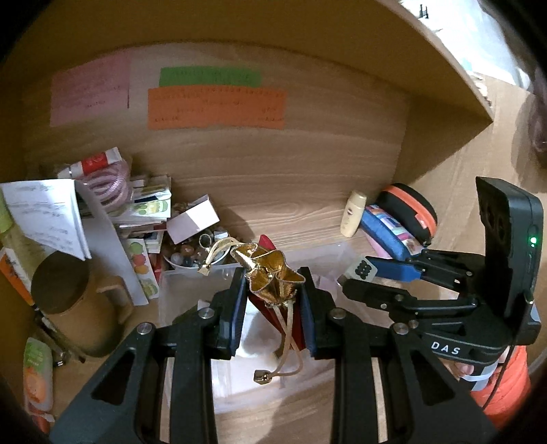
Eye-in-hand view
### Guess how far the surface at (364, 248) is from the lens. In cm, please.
Around 41.9 cm

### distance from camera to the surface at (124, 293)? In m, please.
Around 0.177 m

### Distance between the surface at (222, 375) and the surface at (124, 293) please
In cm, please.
Around 13.6 cm

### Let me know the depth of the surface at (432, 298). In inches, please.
Around 11.8 in

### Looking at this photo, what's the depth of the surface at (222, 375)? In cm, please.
Around 13.6 cm

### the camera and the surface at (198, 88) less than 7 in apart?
No

